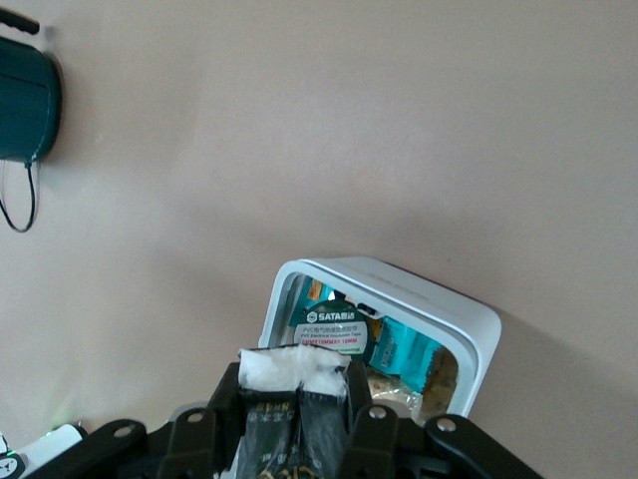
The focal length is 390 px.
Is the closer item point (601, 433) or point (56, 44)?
point (601, 433)

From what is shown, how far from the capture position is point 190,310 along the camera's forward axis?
1.712ft

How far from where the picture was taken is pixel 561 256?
287 mm

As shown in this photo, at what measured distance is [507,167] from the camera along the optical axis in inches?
12.06

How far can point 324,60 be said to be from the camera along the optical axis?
1.311 ft

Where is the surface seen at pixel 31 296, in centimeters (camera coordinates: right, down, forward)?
(-61.3, 11.8, 80.7)

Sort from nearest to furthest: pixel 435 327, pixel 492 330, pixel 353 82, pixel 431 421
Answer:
1. pixel 431 421
2. pixel 435 327
3. pixel 492 330
4. pixel 353 82

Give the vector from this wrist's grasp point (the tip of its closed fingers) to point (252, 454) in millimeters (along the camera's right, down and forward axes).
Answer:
(-12, 11, -37)

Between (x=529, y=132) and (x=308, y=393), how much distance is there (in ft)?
0.891

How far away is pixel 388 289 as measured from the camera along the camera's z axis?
25.1 cm

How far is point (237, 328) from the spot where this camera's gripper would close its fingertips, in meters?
0.326

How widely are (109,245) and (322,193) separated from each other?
42.4 cm

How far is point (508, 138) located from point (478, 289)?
0.410 feet

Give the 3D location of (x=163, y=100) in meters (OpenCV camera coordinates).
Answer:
(-0.225, -0.201, 0.546)

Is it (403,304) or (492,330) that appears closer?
(403,304)

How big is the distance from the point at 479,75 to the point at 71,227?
0.717 meters

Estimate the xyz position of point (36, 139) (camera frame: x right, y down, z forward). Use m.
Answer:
(-0.529, -0.189, 0.708)

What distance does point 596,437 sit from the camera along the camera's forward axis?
0.277 meters

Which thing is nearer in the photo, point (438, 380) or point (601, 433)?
point (438, 380)

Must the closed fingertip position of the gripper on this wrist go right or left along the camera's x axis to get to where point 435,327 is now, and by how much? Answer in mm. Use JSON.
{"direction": "right", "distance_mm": 73}

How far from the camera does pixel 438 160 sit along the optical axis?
337mm

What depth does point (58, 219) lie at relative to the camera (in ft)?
2.403

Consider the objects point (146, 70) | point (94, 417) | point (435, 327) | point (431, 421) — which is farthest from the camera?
point (94, 417)

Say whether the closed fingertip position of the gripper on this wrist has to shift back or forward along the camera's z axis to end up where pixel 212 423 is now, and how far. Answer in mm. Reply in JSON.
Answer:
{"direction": "back", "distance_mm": 51}

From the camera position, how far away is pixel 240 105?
1.524 feet

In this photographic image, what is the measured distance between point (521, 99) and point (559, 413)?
0.243 metres

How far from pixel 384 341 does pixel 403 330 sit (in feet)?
0.053
